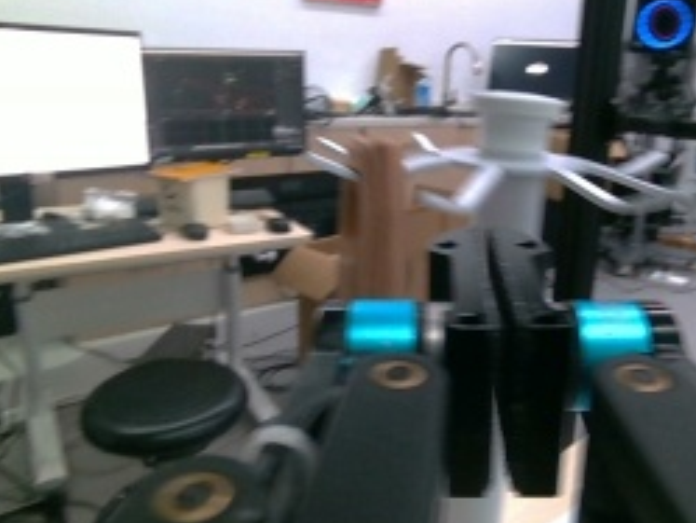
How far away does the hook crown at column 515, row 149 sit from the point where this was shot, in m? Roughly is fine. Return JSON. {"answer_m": 0.16}
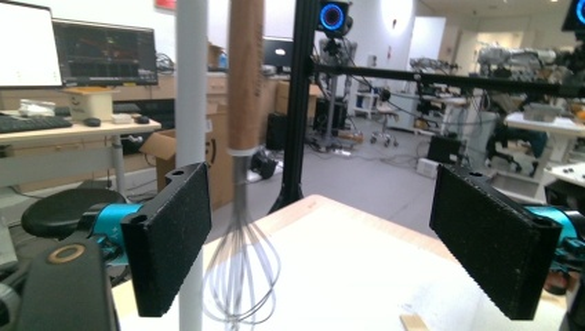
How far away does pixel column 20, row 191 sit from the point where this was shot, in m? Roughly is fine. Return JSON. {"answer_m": 1.99}
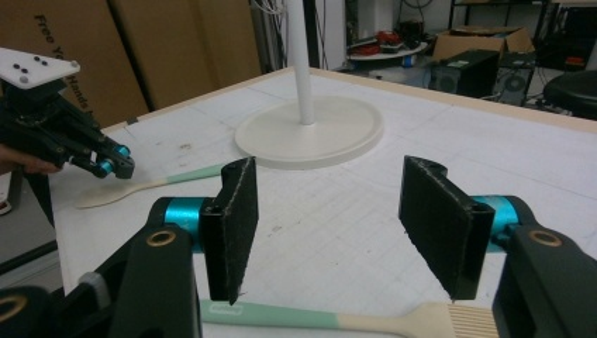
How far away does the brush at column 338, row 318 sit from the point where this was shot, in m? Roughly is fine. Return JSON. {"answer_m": 0.19}
